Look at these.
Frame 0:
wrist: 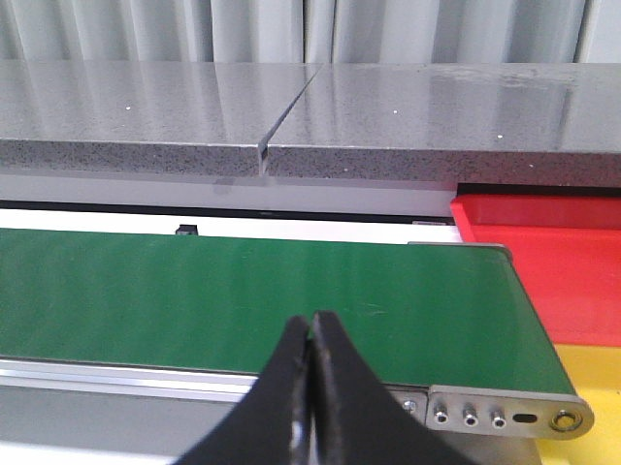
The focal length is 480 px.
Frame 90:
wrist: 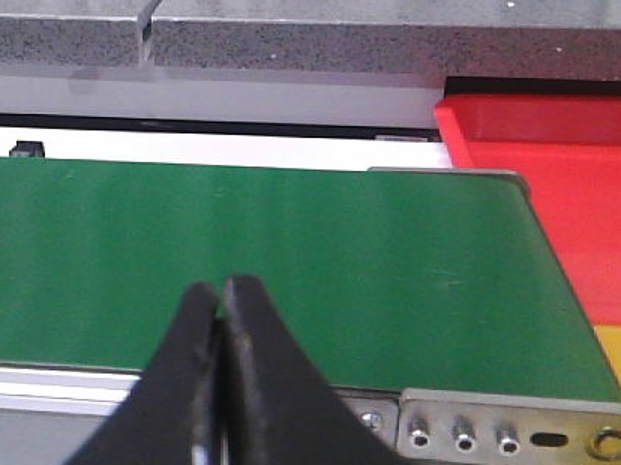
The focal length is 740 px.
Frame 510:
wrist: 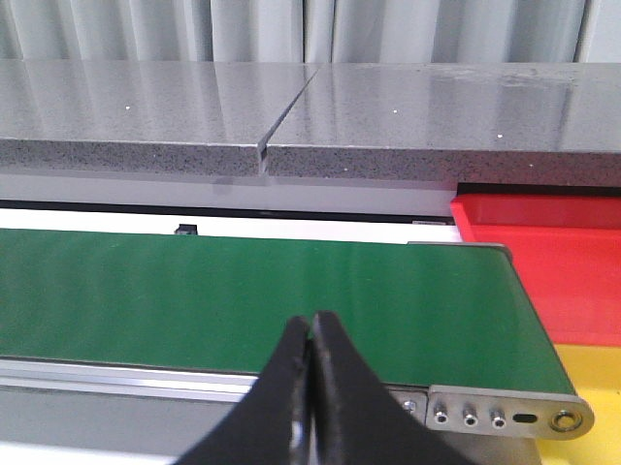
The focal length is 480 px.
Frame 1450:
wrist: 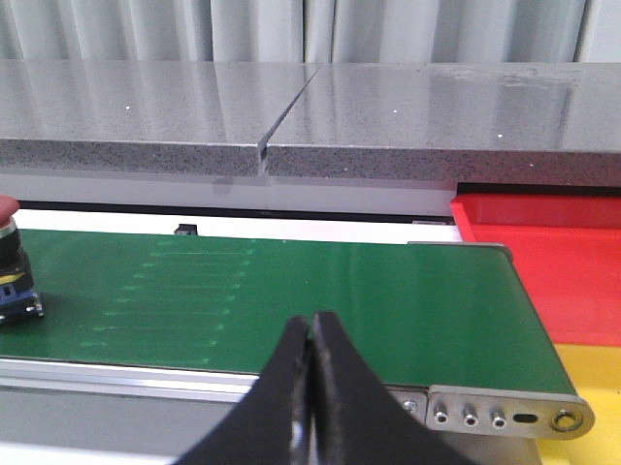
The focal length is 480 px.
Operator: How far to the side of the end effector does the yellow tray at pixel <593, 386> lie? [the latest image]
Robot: 7.5 inches to the right.
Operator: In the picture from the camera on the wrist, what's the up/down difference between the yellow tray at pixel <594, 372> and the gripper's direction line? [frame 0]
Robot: 5.6 inches down.
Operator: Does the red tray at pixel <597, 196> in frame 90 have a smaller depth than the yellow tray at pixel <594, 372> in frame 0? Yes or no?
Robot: No.
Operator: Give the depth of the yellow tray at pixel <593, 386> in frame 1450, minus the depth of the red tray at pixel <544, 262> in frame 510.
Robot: -6.0 inches.
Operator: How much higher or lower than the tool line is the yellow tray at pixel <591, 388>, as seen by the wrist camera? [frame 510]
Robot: 6.0 inches down.
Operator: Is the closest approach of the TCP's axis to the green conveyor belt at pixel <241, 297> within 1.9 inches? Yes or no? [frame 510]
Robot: No.
